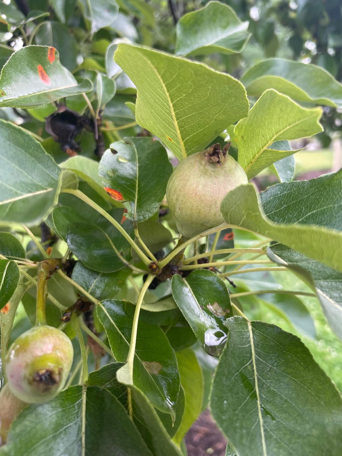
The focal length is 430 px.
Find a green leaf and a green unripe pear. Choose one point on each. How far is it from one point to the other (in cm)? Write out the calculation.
Green leaf: at (173, 93), depth: about 16.6 cm
Green unripe pear: at (202, 188), depth: about 17.5 cm
Offset across the image: about 3.8 cm
Depth offset = 17.5 - 16.6 = 0.9 cm
Straight-line distance = sqrt(offset across the image^2 + depth offset^2) = sqrt(3.8^2 + 0.9^2) = 3.9 cm
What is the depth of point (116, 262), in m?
0.219
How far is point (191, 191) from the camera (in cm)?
17.6
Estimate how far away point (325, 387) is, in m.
0.172
